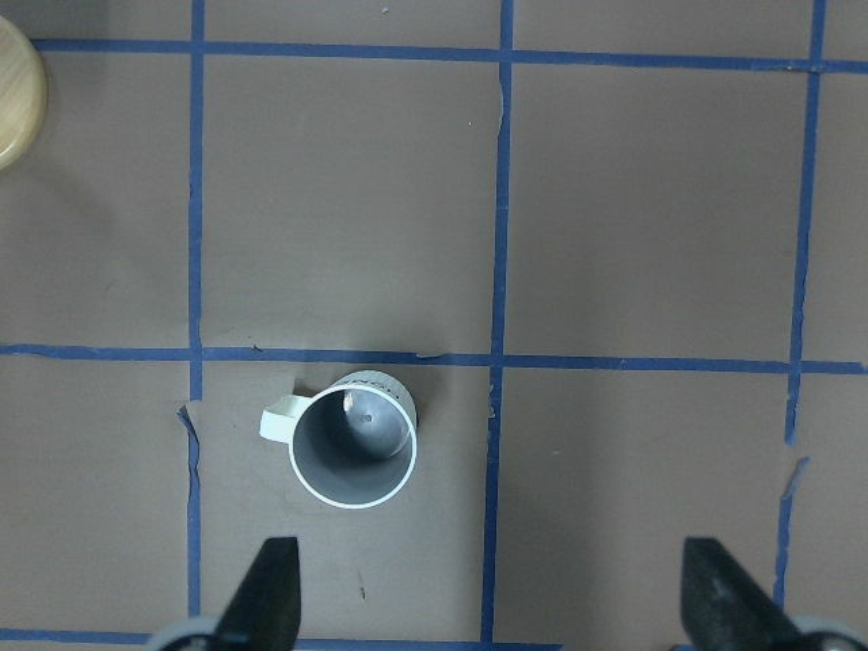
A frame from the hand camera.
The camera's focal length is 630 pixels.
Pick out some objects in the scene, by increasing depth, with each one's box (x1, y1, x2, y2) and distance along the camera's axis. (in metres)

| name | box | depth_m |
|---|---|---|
| round wooden object | [0, 16, 46, 170] | 0.463 |
| white mug | [259, 370, 416, 509] | 0.501 |

